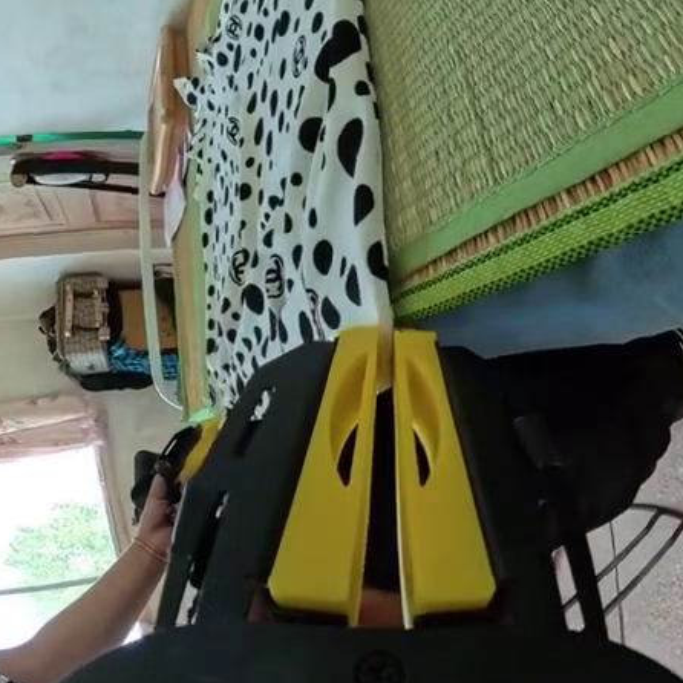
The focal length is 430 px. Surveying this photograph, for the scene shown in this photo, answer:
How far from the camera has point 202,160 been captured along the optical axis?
2.177 feet

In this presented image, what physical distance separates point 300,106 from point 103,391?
3114 millimetres

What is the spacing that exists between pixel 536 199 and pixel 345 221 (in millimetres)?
108

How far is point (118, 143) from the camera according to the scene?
1.31 meters

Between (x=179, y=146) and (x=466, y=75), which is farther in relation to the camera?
(x=179, y=146)

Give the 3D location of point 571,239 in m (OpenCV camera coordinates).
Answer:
(0.071, -0.032, 0.118)

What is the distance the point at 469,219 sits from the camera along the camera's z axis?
0.16m

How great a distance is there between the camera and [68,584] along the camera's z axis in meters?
2.72

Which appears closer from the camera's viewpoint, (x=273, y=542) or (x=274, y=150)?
(x=273, y=542)

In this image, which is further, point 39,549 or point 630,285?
point 39,549

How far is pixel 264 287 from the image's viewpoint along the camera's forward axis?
1.220 feet

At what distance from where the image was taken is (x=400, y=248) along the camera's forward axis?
7.75 inches

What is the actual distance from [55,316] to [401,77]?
2877 millimetres

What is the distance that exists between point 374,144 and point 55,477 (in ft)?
11.88

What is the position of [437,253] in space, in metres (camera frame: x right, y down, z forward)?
(0.040, -0.037, 0.175)

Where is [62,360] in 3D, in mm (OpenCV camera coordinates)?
(-1710, 113, 2309)

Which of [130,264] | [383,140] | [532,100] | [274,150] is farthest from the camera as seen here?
[130,264]

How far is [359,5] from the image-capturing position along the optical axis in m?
0.21

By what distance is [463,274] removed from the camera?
0.537 ft

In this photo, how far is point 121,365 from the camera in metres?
2.50

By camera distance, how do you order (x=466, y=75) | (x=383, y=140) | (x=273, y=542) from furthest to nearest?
(x=383, y=140), (x=466, y=75), (x=273, y=542)

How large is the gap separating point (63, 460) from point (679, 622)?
3.63 meters

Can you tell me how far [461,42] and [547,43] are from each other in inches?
1.91
